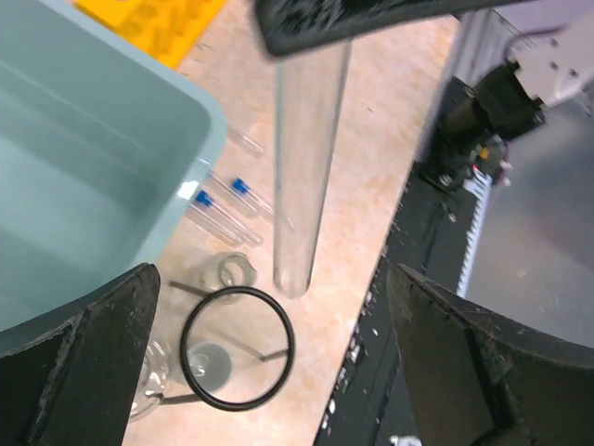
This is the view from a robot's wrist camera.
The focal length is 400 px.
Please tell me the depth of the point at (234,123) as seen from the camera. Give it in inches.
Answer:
18.0
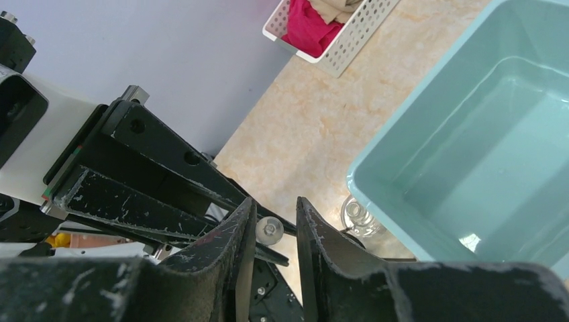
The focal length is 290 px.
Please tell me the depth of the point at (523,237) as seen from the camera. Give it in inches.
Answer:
14.1
